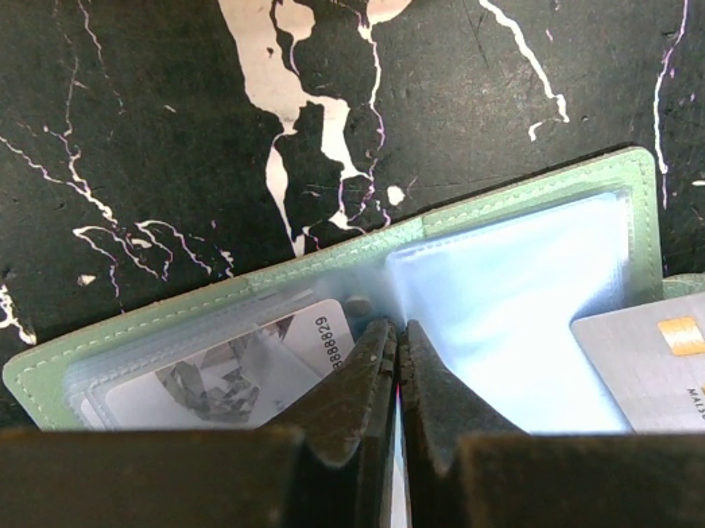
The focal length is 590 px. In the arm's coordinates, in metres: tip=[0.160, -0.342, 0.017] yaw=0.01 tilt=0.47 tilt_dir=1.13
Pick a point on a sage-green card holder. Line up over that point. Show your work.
Sage-green card holder: pixel (361, 272)
Going straight down, the gripper lands at: (393, 326)
Error right in the picture ≈ -0.008 m
Error up in the picture ≈ 0.017 m
Picture right, in the arm's axes = (cos(yaw), sin(yaw)) = (cos(0.01), sin(0.01)) = (1.000, 0.010)
Picture up, in the arm's axes = (-sin(yaw), cos(yaw)) = (-0.010, 1.000)
Move = error right * picture right + error up * picture up = -0.008 * (1.000, 0.010) + 0.017 * (-0.010, 1.000) = (-0.008, 0.017) m
Target = tip + move = (0.160, -0.342) + (-0.008, 0.017) = (0.152, -0.325) m
Length of the move = sqrt((-0.008)^2 + 0.017^2) = 0.019 m
Lined up to begin with (within 0.02 m)? 0.019 < 0.02, so yes
